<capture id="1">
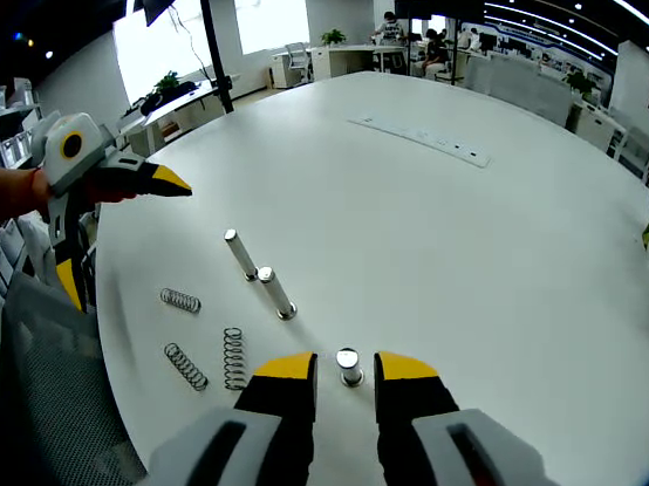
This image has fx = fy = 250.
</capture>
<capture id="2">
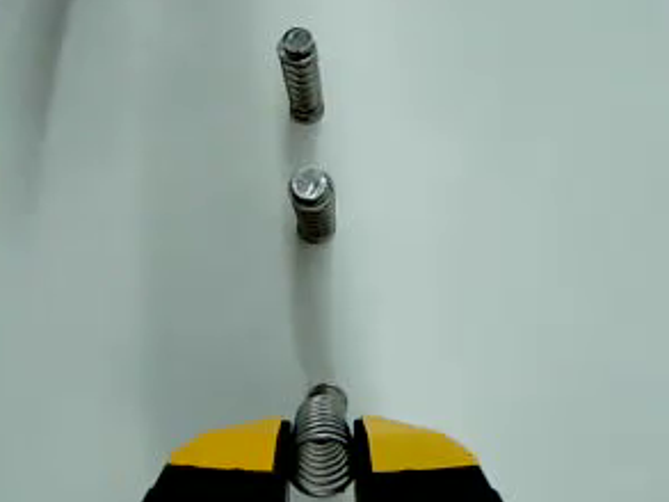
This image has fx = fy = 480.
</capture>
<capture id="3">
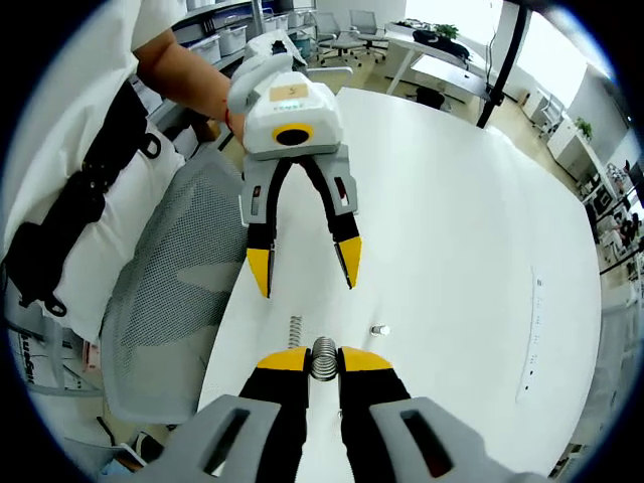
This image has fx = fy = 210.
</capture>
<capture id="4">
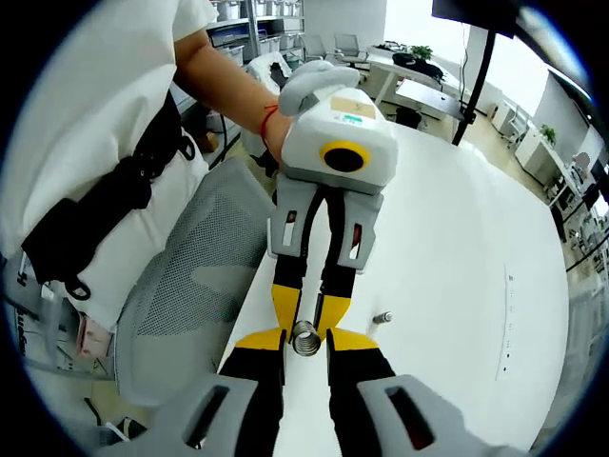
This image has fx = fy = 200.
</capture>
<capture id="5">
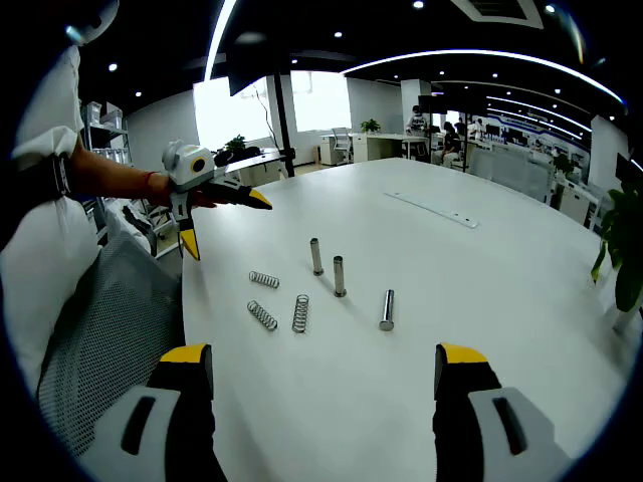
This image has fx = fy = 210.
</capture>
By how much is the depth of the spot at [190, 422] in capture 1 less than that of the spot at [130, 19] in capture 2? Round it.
10 centimetres
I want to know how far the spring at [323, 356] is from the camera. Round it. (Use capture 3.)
~10 centimetres
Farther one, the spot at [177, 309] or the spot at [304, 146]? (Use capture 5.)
the spot at [304, 146]
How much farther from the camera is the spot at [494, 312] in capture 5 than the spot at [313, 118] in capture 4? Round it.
12 centimetres
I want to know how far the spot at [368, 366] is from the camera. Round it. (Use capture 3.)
~8 centimetres
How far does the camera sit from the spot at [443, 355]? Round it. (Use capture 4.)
~25 centimetres
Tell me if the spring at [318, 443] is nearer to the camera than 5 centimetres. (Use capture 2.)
no
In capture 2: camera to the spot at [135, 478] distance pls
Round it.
~19 centimetres
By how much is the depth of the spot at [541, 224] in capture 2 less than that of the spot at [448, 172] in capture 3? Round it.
17 centimetres
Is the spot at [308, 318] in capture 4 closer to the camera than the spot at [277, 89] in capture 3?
no
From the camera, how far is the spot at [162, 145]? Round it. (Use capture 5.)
~295 centimetres
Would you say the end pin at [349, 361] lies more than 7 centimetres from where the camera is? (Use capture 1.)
yes
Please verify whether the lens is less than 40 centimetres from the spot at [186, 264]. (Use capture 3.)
yes
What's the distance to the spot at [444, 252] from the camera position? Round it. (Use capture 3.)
~32 centimetres
